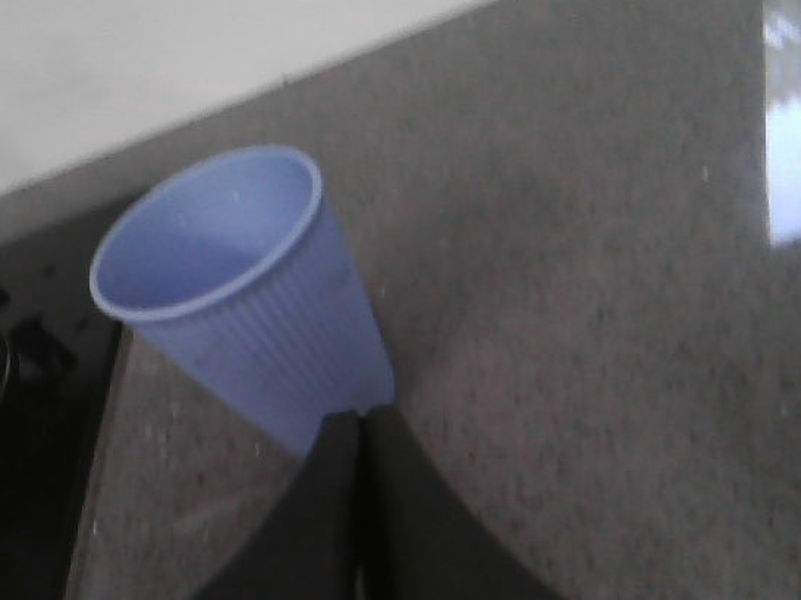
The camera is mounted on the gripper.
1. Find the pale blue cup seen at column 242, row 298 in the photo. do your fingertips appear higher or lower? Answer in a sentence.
The fingertips are lower in the photo.
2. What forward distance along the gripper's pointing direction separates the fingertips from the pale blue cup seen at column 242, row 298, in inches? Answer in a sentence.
Ignoring sideways offset, the pale blue cup seen at column 242, row 298 is ahead of the fingertips along the approach axis by 3 inches.
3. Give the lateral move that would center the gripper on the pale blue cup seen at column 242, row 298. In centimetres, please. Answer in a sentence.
The side offset from the fingertips to the pale blue cup seen at column 242, row 298 works out to 3 centimetres left.
